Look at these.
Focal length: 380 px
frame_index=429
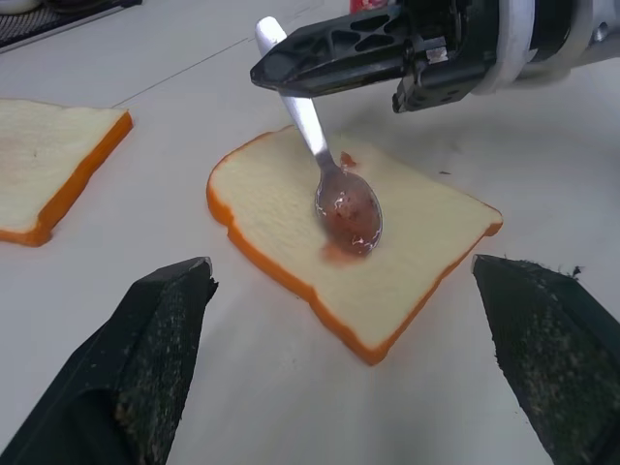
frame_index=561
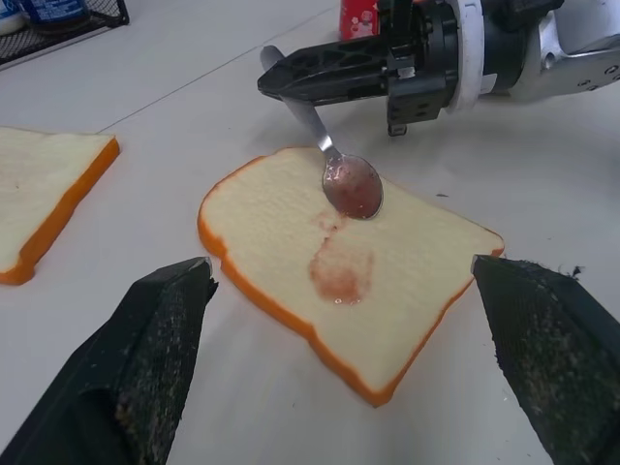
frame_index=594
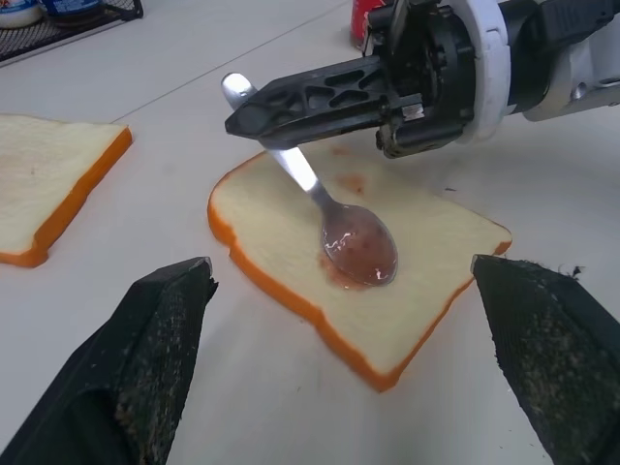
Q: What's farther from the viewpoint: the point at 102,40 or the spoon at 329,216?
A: That's the point at 102,40.
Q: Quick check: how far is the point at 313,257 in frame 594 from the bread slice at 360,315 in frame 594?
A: I'd say 3.6 cm.
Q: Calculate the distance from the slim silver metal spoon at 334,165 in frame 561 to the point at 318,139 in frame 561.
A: Best guess: 2.5 cm.
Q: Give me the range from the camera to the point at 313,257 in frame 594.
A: Looks like 17.8 cm.
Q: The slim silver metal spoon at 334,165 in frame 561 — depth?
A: About 20.6 cm.
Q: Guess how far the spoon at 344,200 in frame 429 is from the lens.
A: 17.4 cm from the camera.
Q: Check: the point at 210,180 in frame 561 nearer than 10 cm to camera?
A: No
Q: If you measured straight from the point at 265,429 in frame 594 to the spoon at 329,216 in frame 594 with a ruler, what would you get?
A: Just about 9.8 cm.
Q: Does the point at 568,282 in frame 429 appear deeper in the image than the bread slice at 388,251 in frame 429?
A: No
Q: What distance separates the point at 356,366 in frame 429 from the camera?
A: The point at 356,366 in frame 429 sits about 15.2 cm away.
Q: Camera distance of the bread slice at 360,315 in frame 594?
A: Approximately 15.8 cm.
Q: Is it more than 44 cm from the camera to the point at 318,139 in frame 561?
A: No
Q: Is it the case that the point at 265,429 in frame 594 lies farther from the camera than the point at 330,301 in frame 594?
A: No
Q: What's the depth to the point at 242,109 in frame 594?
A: About 16.7 cm from the camera.
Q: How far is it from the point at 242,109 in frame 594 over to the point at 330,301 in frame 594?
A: Straight line: 9.2 cm.
